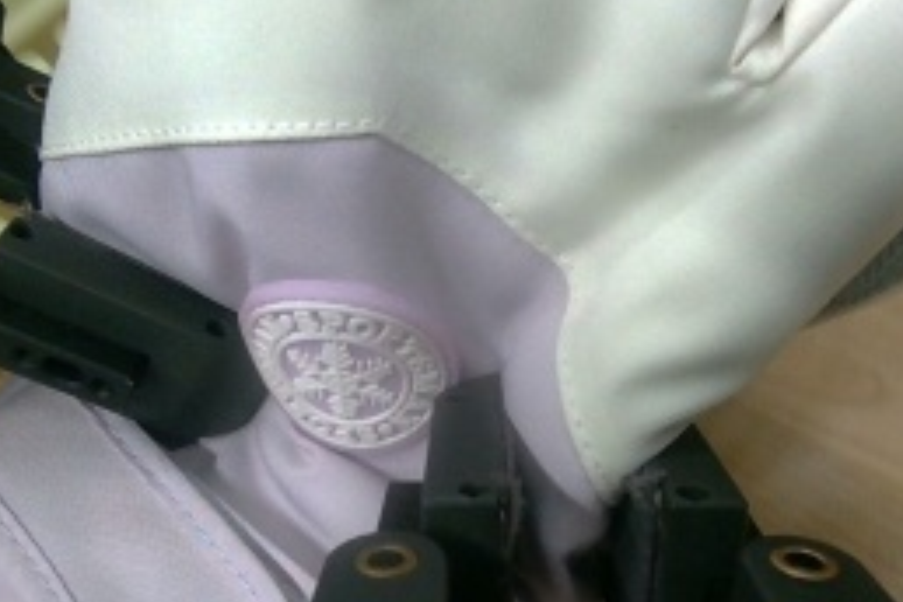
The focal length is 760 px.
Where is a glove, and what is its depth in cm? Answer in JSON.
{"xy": [551, 190], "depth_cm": 7.6}
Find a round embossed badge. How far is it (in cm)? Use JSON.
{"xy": [348, 365], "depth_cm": 8.7}
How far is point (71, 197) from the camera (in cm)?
9.0
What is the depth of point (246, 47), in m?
0.072
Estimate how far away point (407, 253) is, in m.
0.081
